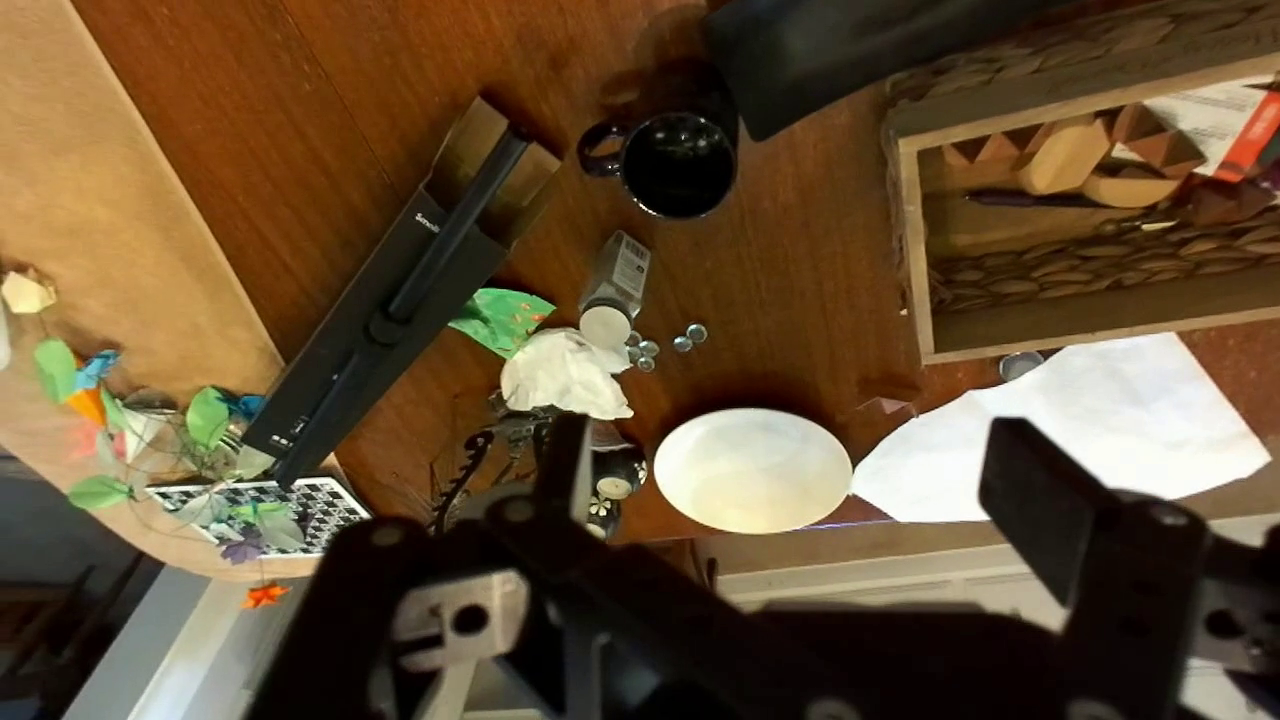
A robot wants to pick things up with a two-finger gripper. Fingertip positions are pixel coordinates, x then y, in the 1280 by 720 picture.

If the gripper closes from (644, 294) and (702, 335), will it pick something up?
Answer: No

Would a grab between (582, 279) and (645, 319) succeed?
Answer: Yes

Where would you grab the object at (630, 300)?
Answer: [[579, 283], [639, 325]]

